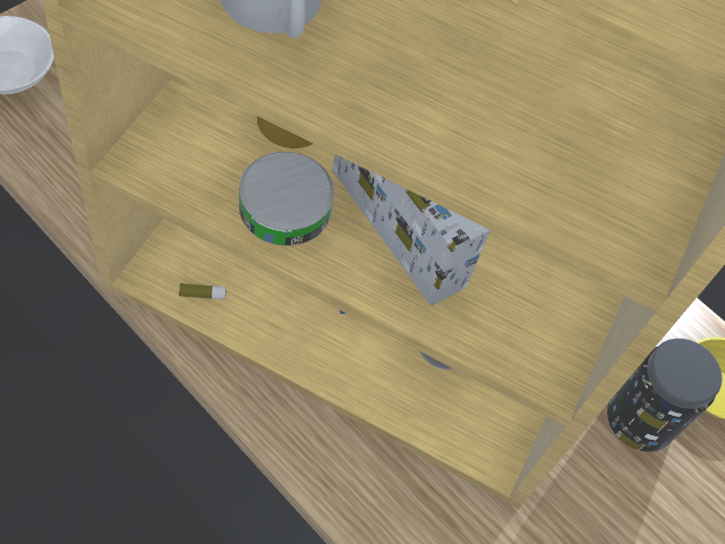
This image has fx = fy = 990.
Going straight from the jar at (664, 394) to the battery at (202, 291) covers 49.2 centimeters.
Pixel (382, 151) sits 69.9 centimeters from the camera.
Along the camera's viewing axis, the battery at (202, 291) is 108.2 centimeters out.
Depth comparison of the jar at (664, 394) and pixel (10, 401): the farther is pixel (10, 401).
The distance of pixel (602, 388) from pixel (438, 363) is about 28.7 centimeters.
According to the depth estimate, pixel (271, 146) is 95.0 centimeters from the camera.
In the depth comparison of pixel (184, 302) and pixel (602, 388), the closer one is pixel (602, 388).
